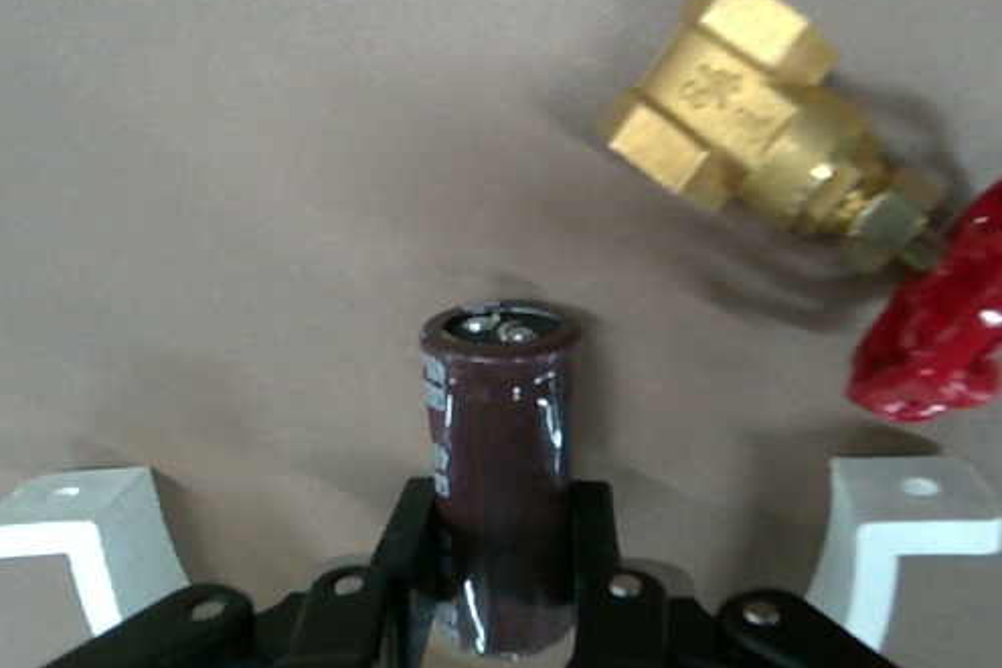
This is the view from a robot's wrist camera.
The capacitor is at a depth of 14 centimeters.
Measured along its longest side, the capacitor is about 7 centimeters.
